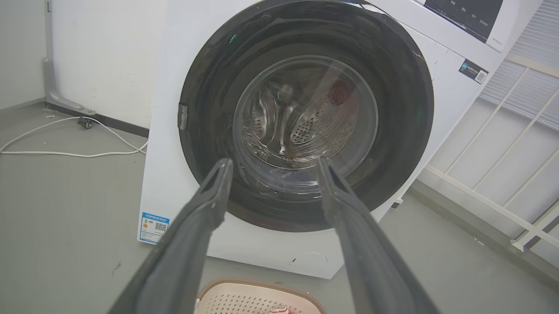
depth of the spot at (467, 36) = 15 in
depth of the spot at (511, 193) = 46 in
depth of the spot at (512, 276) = 45 in
